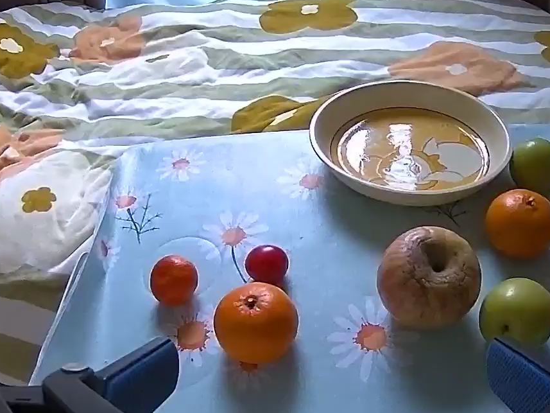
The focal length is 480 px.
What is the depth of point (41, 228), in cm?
69.1
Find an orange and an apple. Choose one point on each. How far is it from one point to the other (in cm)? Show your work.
Orange: at (255, 319), depth ≈ 30.5 cm
Apple: at (430, 273), depth ≈ 30.7 cm
Gap in the image plane ≈ 11.7 cm
Depth gap = 30.7 − 30.5 = 0.2 cm
Distance = √(gap in the image plane² + depth gap²) = √(11.7² + 0.2²) = 11.7 cm
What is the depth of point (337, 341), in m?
0.339
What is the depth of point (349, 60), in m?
1.034
